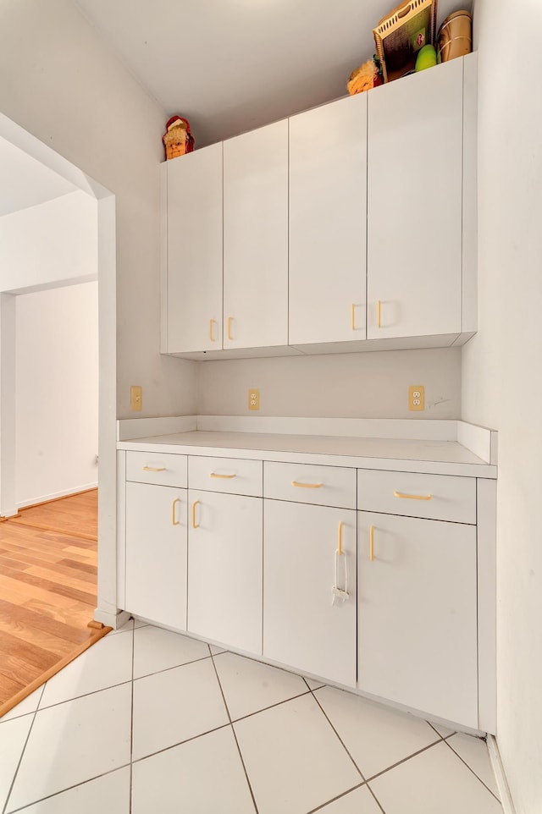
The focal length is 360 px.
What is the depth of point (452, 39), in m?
1.45
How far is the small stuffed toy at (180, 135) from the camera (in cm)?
198.2
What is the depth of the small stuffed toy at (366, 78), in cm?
160.3
